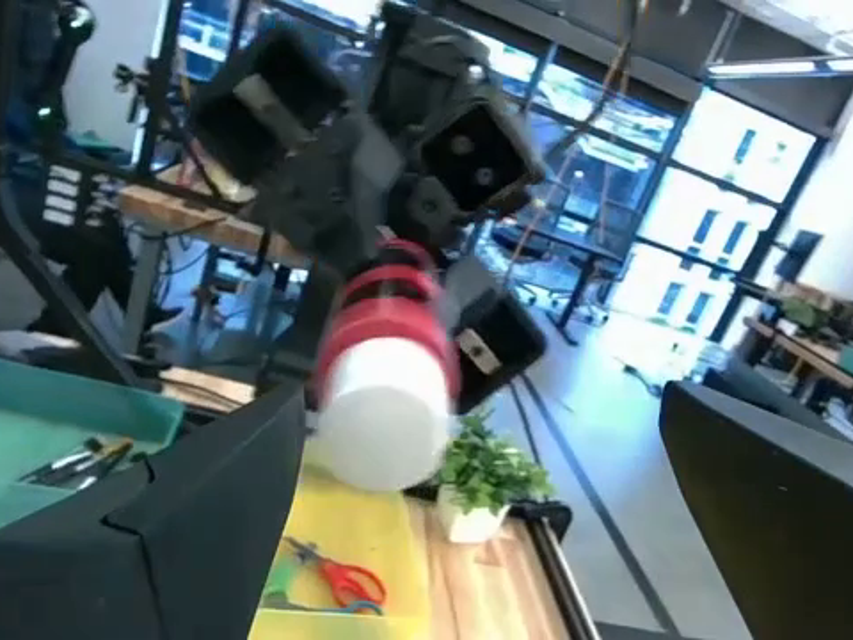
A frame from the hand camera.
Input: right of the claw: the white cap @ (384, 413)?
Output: Nope
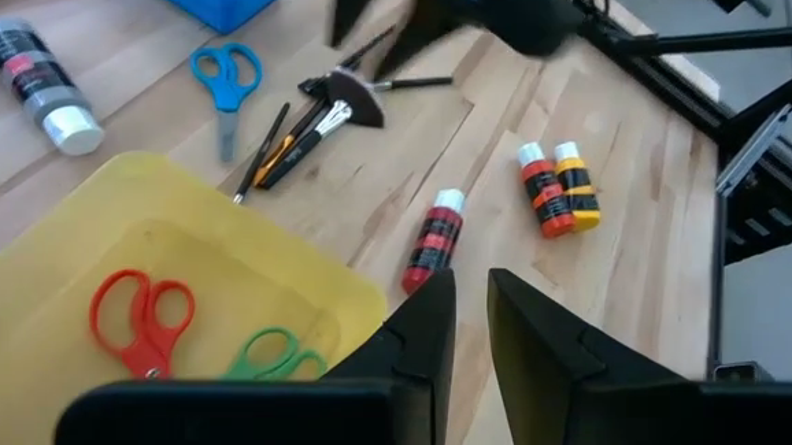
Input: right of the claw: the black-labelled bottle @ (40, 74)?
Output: Nope
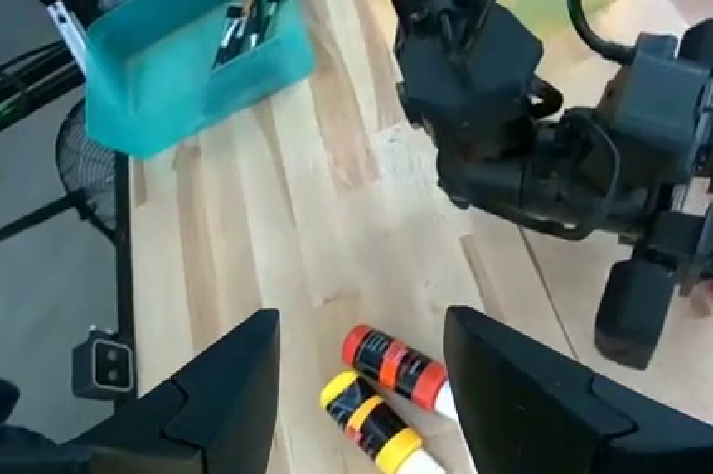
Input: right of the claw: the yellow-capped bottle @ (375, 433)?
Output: Yep
